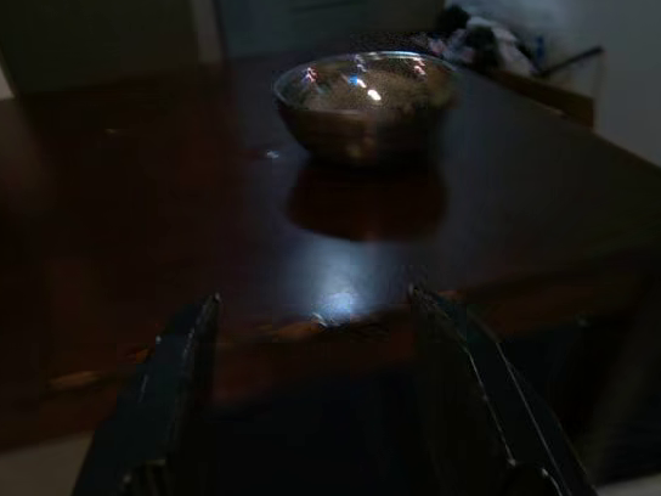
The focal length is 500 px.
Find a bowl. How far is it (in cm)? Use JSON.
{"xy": [365, 101], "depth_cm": 46.0}
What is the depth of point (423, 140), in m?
0.393
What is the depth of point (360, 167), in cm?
40.1
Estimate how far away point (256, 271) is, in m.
0.311
